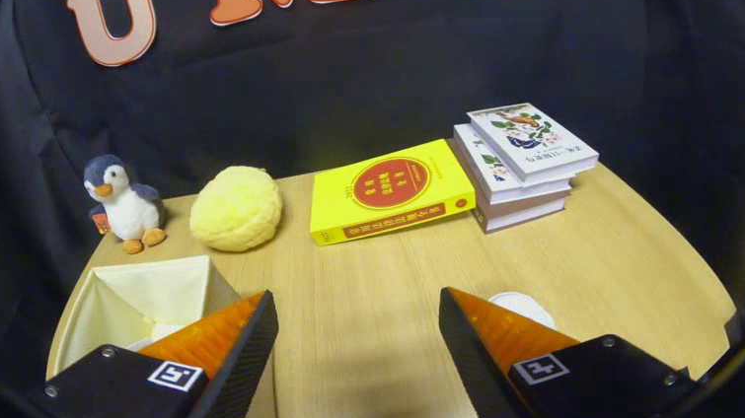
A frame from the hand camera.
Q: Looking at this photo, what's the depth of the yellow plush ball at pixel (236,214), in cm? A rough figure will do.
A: 47cm
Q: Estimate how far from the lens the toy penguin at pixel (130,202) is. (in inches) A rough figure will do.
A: 21in
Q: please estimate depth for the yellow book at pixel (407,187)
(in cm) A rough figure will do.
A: 50cm
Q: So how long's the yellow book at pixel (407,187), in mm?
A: 259mm
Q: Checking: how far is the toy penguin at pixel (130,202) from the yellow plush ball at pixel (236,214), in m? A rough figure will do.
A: 0.26m
